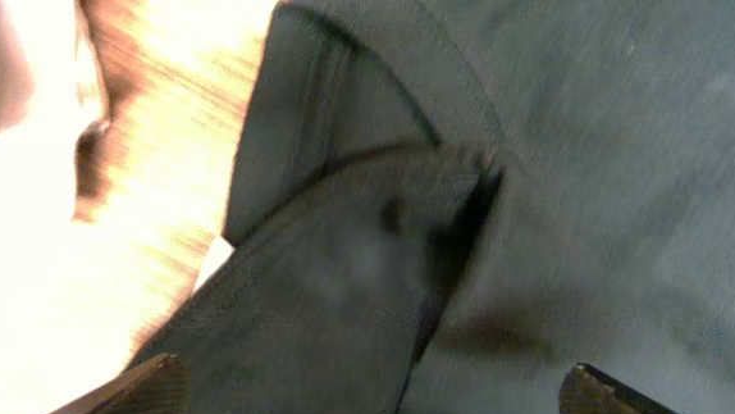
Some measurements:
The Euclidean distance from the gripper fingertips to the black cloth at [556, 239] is 0.08 m.
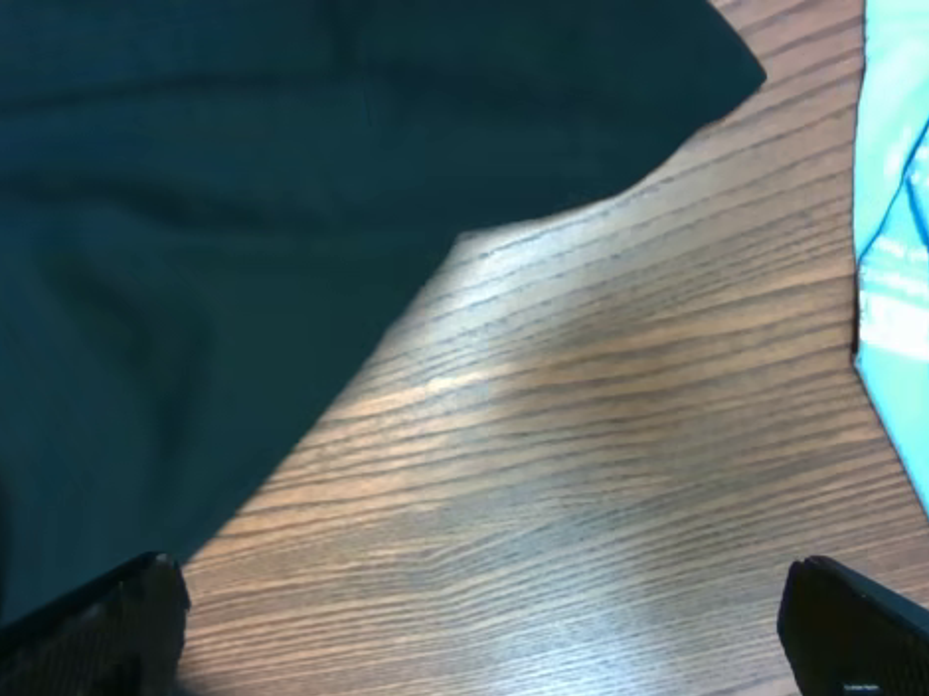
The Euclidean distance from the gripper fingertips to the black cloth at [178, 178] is 0.26 m.
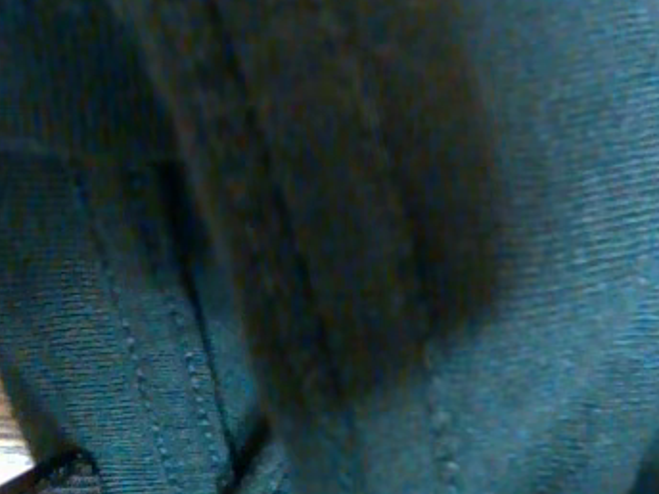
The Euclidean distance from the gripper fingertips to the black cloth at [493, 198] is 0.05 m.
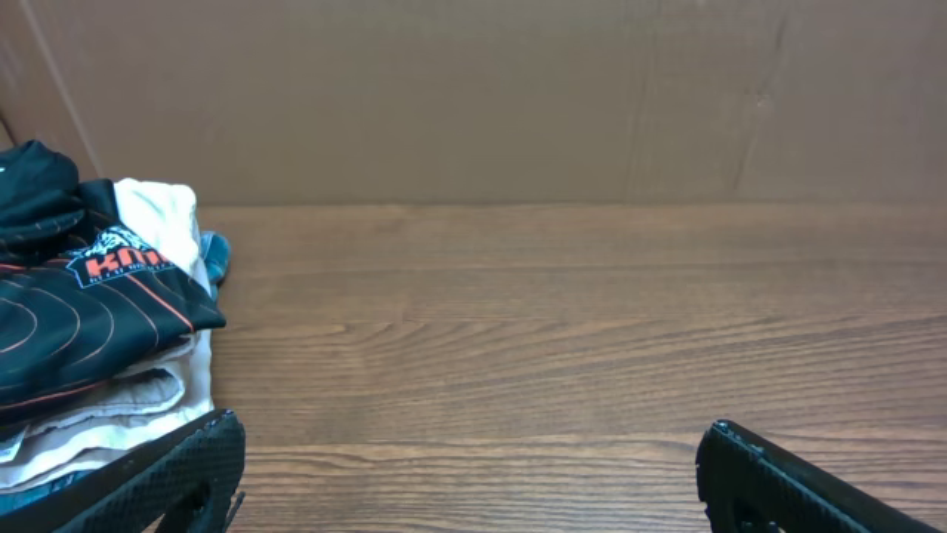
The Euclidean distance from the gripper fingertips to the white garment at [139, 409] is 0.25 m.
